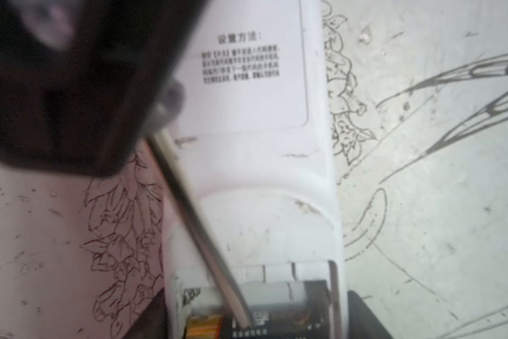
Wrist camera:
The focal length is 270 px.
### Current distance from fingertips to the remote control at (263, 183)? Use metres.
0.046 m

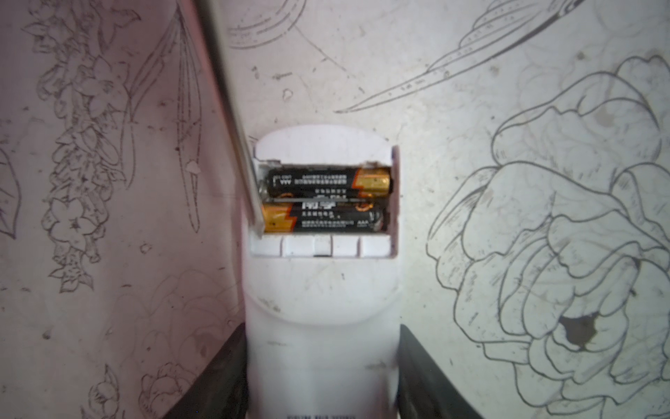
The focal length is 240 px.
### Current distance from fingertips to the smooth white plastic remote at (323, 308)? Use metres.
0.026 m

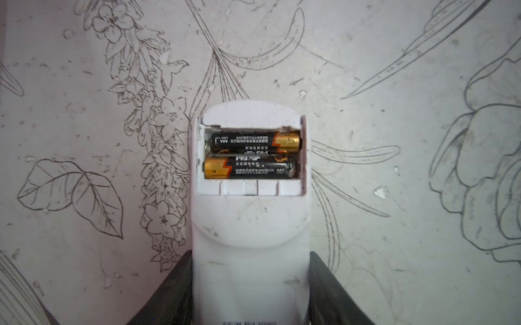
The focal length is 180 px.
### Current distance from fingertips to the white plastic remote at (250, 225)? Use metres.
0.027 m

